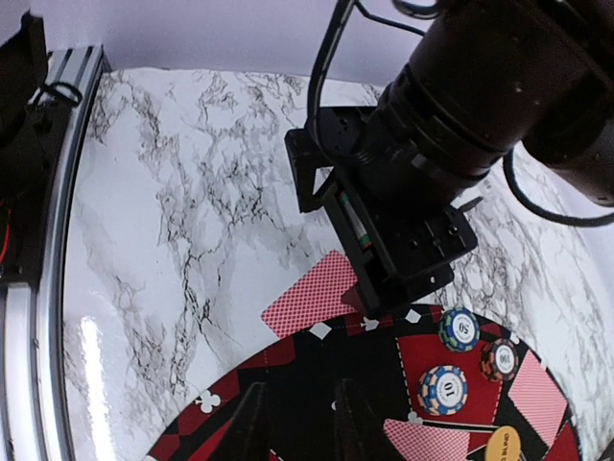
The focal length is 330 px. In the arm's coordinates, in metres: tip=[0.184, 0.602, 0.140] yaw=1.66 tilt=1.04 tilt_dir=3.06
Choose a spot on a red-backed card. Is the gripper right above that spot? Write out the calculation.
Red-backed card: pixel (312, 302)
Going straight down, the gripper lands at: (248, 405)
Gap right in the image: about 0.045 m
Gap up in the image: about 0.078 m
Image right, in the arm's axes = (cos(yaw), sin(yaw)) = (cos(1.66), sin(1.66)) = (-0.089, 0.996)
Image up, in the arm's axes = (-sin(yaw), cos(yaw)) = (-0.996, -0.089)
Move = gap right * image right + gap up * image up = 0.045 * (-0.089, 0.996) + 0.078 * (-0.996, -0.089) = (-0.082, 0.038) m
Goal = tip + move = (0.184, 0.602) + (-0.082, 0.038) = (0.102, 0.640) m
Distance to move = sqrt((-0.082)^2 + 0.038^2) = 0.090 m
Lined up (within 0.02 m)? 0.090 >= 0.02, so no
